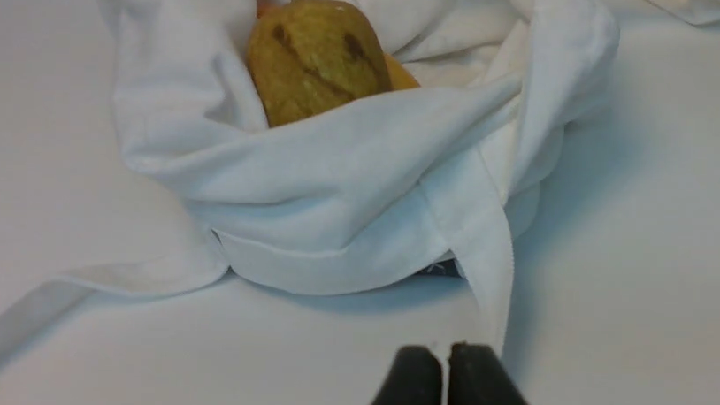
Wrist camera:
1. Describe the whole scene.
A white cloth bag with loose straps rests on a plain pale surface, and a mottled yellowish-brown, fruit-like item shows at its opening. A bit of something orange peeks out beside that item. Two dark gripper tips point in from the bottom of the view.
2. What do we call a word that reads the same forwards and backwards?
It is called a palindrome.
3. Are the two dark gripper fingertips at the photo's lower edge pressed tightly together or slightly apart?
They are slightly apart, with a narrow gap between them.
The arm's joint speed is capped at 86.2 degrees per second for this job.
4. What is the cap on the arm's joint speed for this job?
The cap is 86.2 degrees per second.
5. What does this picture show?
It shows a robot gripper's view of a white fabric bag holding a yellowish-brown, fruit-like object on a pale surface.
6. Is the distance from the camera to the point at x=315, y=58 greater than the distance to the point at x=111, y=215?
no
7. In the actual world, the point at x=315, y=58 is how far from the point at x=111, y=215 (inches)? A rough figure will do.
5 inches
